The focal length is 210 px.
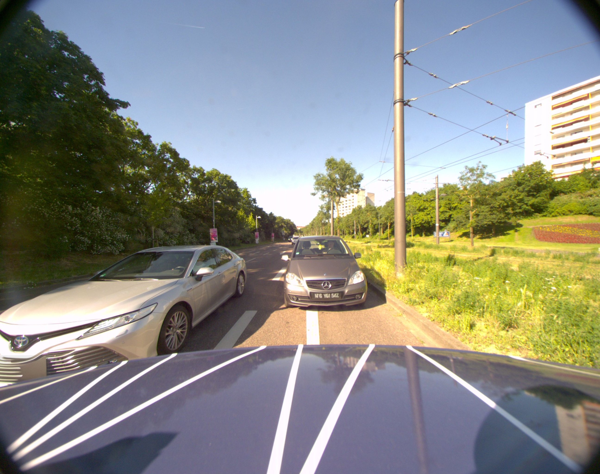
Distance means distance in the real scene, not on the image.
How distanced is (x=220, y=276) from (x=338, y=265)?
8.56 ft

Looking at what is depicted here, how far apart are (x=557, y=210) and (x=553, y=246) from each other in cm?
1480

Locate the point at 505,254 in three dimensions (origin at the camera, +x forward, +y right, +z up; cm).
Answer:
(1386, 1343, -103)

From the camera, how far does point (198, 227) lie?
2931 centimetres

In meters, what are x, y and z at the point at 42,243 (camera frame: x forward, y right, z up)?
(11.76, -14.41, -0.23)

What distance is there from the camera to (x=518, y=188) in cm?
3628

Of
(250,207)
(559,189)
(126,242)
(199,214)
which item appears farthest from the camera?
(250,207)

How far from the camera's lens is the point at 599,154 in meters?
52.6

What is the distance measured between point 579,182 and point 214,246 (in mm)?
59475

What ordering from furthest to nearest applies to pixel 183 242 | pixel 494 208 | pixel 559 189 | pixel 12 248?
pixel 559 189, pixel 494 208, pixel 183 242, pixel 12 248

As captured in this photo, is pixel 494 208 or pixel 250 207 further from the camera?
pixel 250 207

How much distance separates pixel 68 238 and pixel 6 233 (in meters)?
2.29

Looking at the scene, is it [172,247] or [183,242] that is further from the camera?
[183,242]

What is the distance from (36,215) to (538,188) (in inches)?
2340

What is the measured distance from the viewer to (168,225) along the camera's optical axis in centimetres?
2300

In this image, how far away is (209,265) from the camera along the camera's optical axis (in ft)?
14.0

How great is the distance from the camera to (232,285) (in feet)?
16.6

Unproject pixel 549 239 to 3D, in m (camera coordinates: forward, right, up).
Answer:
(28.07, 33.13, -0.02)

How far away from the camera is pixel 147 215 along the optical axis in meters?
18.6

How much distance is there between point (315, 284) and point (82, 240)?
17.0 meters

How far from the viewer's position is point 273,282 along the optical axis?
8.01 metres

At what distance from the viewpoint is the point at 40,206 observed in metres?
12.9

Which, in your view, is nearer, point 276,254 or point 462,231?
point 276,254
